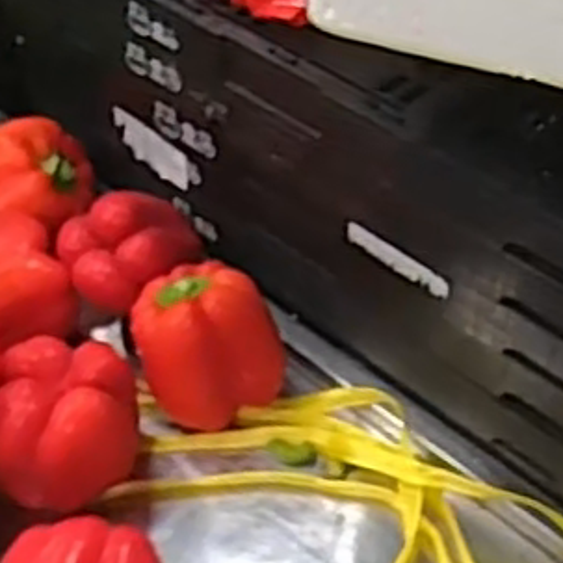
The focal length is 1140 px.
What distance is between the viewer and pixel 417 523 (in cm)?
66.6

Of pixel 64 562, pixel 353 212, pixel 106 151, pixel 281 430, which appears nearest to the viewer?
pixel 64 562

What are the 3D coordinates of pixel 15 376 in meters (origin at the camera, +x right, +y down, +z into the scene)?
(-0.150, 0.053, 0.680)

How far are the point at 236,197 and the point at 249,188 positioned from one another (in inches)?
0.88

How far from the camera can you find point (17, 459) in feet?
2.16

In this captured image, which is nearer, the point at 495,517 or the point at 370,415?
the point at 495,517

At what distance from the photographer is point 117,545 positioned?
60.8 cm

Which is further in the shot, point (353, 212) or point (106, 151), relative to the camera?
point (106, 151)

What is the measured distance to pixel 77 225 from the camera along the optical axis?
0.76 metres

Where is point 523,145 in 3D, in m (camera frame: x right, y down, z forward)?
(0.130, -0.073, 0.603)

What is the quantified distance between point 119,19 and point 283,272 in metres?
0.20

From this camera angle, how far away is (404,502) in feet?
2.22

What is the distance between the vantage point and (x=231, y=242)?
2.606ft

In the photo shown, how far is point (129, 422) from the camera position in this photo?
713 mm

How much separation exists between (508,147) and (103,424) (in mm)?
285

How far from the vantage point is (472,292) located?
2.046ft

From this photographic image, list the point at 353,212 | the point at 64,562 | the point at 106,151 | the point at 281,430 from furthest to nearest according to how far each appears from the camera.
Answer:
the point at 106,151, the point at 281,430, the point at 353,212, the point at 64,562

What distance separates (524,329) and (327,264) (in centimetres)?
16.2

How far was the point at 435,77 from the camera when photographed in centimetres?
64.7

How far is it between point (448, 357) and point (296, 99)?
0.571 ft

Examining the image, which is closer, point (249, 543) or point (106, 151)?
point (249, 543)

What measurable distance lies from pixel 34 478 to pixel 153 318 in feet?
0.36

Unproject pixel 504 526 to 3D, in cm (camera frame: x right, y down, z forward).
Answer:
(13.1, 14.4, 66.9)
